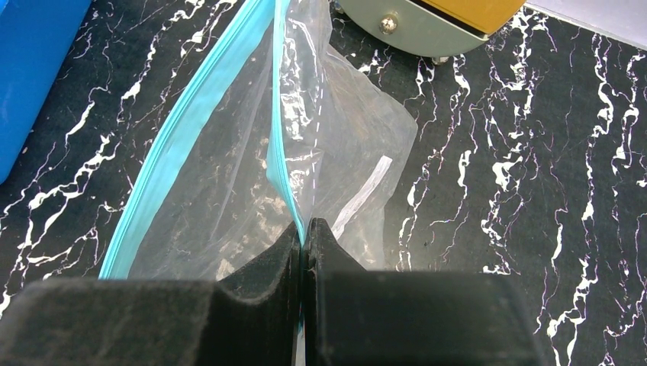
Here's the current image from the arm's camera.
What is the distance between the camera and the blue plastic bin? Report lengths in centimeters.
34.3 centimetres

